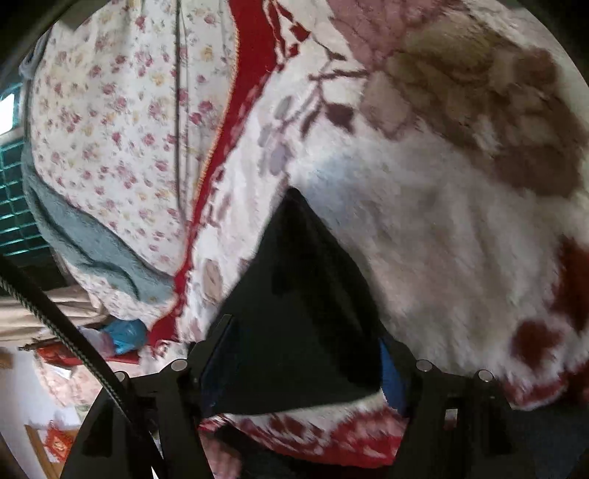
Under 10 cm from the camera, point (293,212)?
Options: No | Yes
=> No
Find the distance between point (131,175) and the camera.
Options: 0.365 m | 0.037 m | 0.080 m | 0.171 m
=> 0.365 m
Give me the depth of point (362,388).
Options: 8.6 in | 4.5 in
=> 4.5 in
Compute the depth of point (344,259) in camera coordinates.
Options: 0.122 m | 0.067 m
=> 0.122 m
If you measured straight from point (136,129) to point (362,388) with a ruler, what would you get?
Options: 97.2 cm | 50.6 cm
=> 50.6 cm
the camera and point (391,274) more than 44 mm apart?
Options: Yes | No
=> Yes
